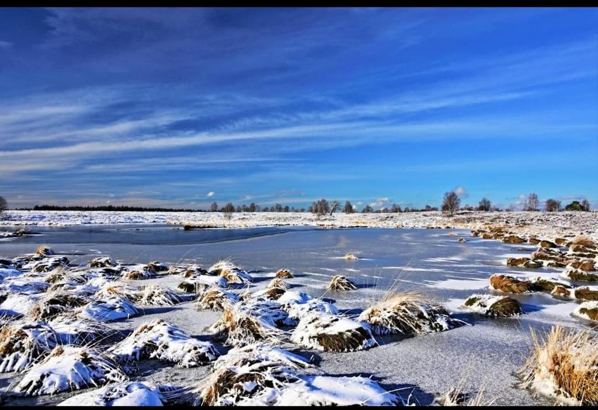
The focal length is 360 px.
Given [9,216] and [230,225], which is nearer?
[230,225]

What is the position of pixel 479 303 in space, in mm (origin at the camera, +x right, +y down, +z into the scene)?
(3755, 2063, 7586)

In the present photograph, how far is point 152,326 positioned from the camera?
18.5ft

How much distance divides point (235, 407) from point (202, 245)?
22566 millimetres

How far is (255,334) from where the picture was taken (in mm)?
5754

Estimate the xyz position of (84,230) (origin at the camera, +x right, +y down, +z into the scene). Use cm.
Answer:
(-2370, 287, 4019)

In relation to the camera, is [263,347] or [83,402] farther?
[263,347]

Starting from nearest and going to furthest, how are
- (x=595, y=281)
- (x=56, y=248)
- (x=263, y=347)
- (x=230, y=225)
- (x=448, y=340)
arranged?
(x=263, y=347) → (x=448, y=340) → (x=595, y=281) → (x=56, y=248) → (x=230, y=225)

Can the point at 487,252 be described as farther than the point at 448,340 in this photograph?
Yes

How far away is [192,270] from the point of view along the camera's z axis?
11.9 meters

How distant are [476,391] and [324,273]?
28.7 ft

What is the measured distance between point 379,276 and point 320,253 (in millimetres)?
7717

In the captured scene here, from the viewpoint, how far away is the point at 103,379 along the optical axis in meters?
4.20

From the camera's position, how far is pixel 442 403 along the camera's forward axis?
3691 millimetres

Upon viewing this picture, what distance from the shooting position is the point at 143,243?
25.8m

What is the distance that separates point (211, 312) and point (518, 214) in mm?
67264

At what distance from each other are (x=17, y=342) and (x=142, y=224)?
60355mm

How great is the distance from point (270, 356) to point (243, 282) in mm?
6652

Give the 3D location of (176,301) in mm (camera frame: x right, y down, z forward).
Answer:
(-2836, 2241, 8438)

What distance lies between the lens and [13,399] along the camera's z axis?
3.79 meters

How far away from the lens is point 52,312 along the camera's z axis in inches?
274

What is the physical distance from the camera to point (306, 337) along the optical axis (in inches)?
220

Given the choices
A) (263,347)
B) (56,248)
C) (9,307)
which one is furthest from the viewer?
(56,248)
